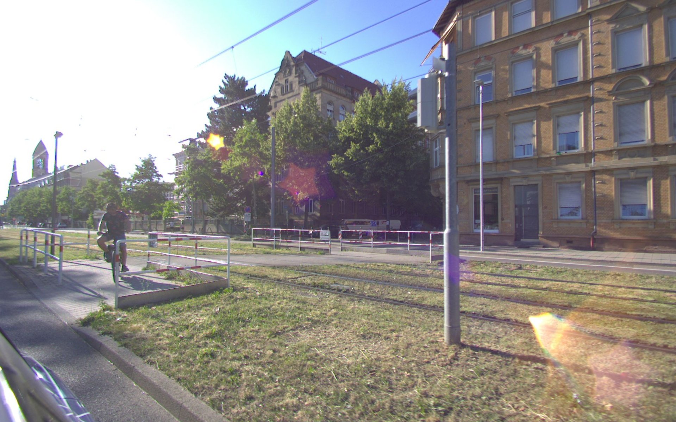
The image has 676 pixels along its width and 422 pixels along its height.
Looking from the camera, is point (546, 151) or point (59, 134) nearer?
point (59, 134)

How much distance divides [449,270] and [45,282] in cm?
995

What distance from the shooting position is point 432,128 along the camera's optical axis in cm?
394

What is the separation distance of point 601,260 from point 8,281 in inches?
797

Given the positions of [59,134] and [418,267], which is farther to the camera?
[59,134]

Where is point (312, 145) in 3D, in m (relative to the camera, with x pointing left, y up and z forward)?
(1.83, 5.52, 30.96)

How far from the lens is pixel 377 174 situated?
1077 inches

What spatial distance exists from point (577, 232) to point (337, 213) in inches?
1209

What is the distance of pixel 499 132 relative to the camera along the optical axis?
2161 centimetres

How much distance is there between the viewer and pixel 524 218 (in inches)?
817

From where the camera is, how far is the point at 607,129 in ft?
58.8

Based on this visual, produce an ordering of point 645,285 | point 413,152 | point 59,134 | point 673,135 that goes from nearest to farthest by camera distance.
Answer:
point 645,285
point 59,134
point 673,135
point 413,152

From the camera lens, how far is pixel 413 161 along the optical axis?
2599 centimetres

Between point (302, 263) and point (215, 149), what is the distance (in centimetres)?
3669

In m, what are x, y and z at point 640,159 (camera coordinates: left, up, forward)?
(-14.87, 2.37, 16.98)

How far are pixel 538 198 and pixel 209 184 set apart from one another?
31.6 meters

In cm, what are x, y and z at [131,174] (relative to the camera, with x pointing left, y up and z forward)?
(2717, 468, 4747)

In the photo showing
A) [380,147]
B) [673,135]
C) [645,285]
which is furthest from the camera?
[380,147]

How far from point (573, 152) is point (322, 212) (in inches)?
1170

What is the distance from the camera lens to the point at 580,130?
18903mm

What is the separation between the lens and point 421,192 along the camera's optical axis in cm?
2949

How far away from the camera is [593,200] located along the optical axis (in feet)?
60.2

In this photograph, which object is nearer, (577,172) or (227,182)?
(577,172)
